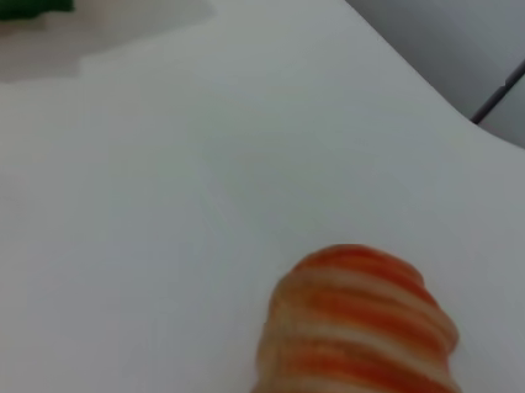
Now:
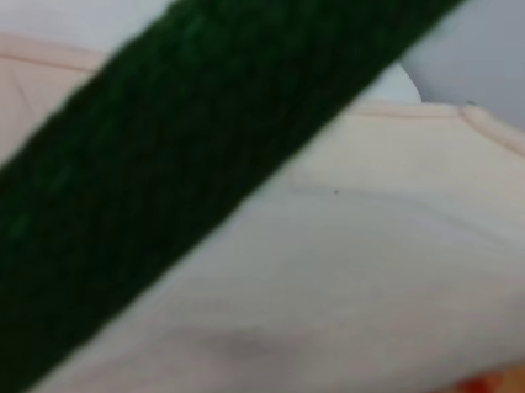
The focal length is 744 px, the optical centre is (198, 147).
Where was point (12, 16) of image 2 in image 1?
out of view
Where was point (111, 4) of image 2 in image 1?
out of view
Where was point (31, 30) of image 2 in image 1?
out of view
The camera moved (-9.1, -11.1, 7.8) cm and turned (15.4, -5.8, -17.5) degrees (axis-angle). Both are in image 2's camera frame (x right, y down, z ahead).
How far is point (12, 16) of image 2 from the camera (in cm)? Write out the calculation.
Same point in image 1: out of view, so can't triangulate
Depth ≈ 36.2 cm
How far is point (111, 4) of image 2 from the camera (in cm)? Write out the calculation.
Same point in image 1: out of view, so can't triangulate
Depth ≈ 40.2 cm
